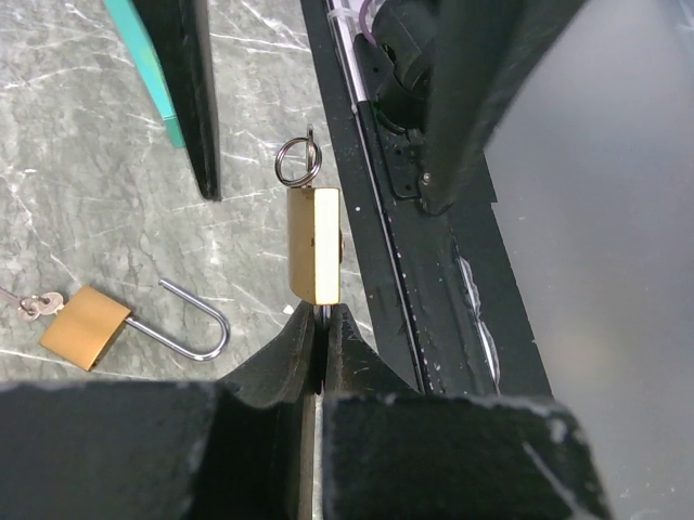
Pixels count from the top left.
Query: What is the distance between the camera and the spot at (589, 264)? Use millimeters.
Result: Approximately 447 mm.
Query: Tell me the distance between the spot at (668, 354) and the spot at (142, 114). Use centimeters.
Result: Approximately 58 cm.
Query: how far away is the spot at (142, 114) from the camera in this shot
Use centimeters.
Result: Approximately 41 cm.
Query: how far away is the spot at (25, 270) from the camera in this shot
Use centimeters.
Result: Approximately 35 cm.
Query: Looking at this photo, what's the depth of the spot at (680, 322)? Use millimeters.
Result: Approximately 449 mm.
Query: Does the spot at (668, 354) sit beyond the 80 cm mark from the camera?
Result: No.
